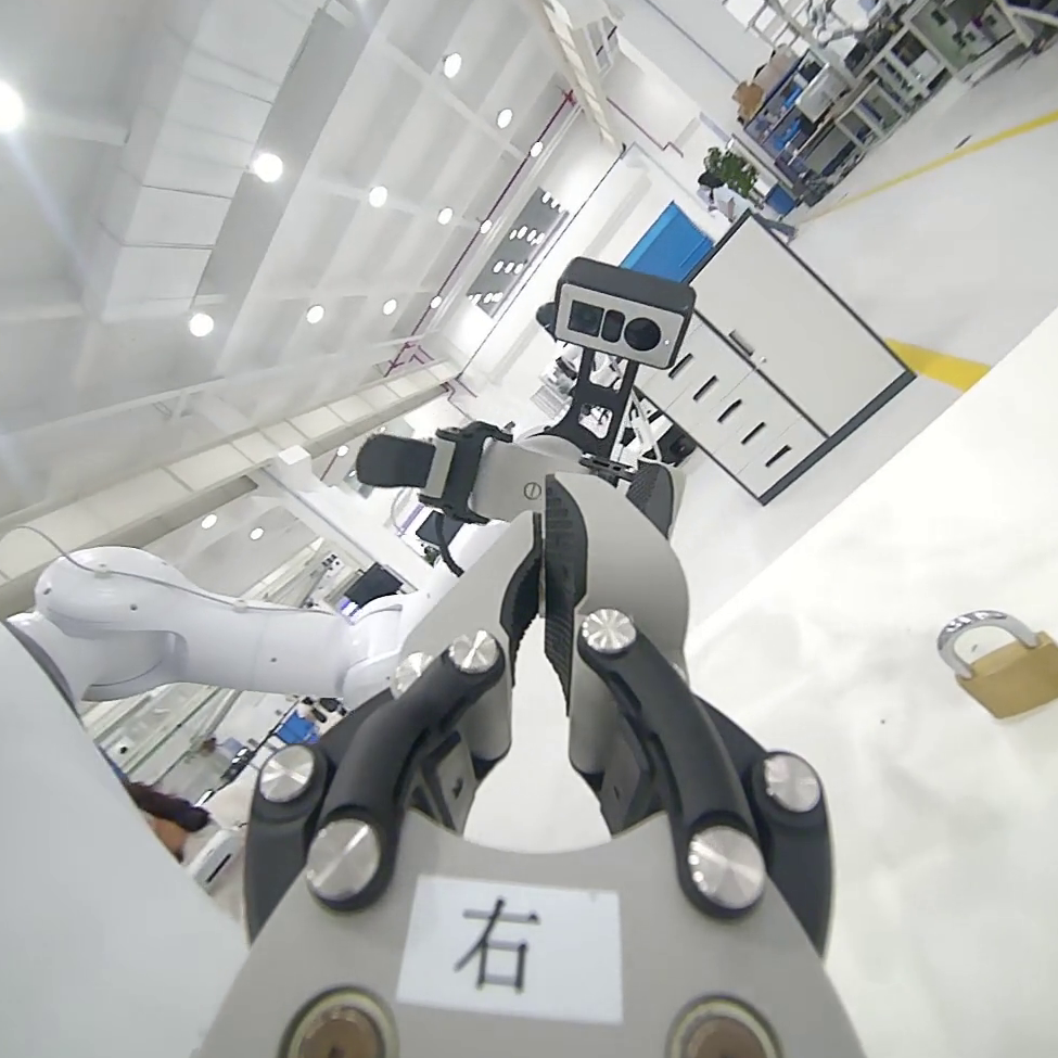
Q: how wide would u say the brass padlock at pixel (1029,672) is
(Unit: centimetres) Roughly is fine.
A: 4
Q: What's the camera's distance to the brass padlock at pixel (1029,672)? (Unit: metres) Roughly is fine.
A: 0.22
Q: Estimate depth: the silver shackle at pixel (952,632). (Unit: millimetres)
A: 227
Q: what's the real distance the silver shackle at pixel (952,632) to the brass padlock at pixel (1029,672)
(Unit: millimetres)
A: 38
